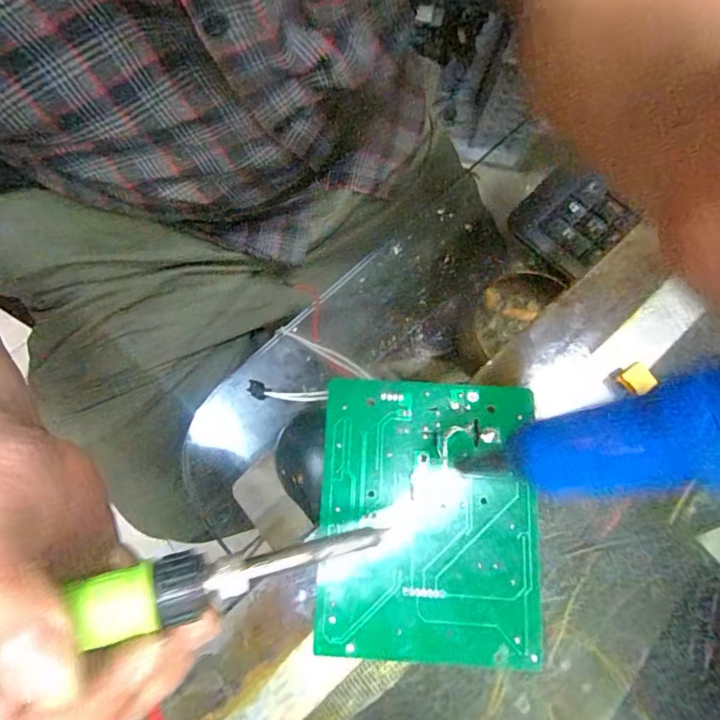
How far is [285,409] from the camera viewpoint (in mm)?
370

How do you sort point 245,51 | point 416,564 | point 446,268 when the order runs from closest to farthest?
point 416,564
point 245,51
point 446,268

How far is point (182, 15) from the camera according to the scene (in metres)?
0.238

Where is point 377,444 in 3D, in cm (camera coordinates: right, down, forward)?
(0.7, 3.7, 22.8)

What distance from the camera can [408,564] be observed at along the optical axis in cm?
22.1

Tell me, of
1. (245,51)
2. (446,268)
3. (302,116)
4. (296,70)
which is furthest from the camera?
(446,268)

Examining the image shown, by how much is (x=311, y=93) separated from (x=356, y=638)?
0.310 meters

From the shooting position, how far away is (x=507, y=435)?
230 mm

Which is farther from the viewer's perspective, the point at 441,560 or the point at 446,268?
the point at 446,268

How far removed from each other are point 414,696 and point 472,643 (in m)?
0.039

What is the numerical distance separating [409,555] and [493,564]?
0.035 meters

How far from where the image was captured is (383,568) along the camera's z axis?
220 mm

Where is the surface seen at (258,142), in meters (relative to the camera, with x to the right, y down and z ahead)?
(-0.071, -0.153, 0.348)

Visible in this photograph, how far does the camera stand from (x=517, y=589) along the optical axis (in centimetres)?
22.0

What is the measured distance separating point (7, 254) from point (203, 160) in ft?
0.729

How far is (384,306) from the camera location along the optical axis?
0.389 meters

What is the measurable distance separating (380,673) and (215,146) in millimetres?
318

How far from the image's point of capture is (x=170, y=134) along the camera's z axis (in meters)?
0.311

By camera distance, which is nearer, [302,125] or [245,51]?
[245,51]

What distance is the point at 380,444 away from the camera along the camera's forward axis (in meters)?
0.228

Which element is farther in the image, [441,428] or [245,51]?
[245,51]

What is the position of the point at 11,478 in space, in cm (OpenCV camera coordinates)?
(-11.8, 4.0, 16.9)

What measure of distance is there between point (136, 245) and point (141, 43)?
0.210 m
